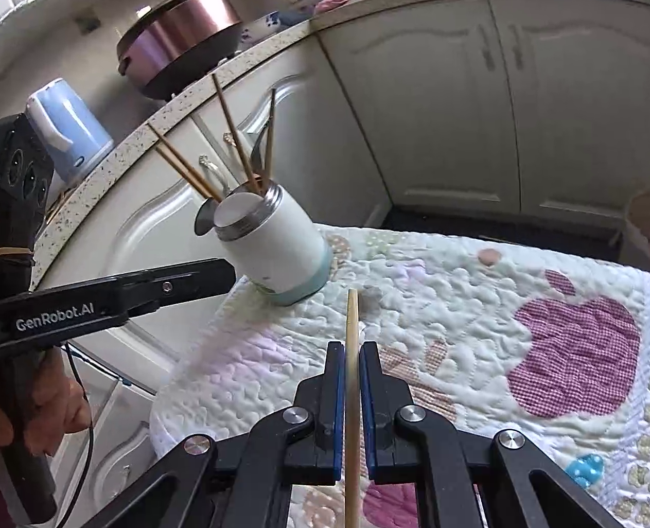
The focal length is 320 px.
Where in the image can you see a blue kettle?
[69,128]

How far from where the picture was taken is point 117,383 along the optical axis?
1.504 feet

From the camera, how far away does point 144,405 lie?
0.504 metres

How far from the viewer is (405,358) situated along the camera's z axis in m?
0.272

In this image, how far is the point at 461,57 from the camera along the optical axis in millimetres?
569

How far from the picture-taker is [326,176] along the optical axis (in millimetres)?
831

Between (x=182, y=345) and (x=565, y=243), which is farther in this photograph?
(x=565, y=243)

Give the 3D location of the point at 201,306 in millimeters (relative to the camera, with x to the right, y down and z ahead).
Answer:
(-246, 83, 595)

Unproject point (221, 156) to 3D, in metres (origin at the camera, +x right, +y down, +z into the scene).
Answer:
(-0.206, -0.213, 0.581)

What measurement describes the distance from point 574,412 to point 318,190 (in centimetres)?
75.0

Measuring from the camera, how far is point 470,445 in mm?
64

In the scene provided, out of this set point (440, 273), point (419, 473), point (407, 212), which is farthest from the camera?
point (407, 212)

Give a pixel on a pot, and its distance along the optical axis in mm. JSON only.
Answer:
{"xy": [182, 40], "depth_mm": 499}

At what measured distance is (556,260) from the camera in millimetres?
249

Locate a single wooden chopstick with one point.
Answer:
(352, 318)

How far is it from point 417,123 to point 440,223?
0.379 meters

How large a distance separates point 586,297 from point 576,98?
0.576 m

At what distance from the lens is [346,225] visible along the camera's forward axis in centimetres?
94.0

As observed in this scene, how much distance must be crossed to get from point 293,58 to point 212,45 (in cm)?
20.8

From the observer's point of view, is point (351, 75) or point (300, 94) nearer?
point (300, 94)
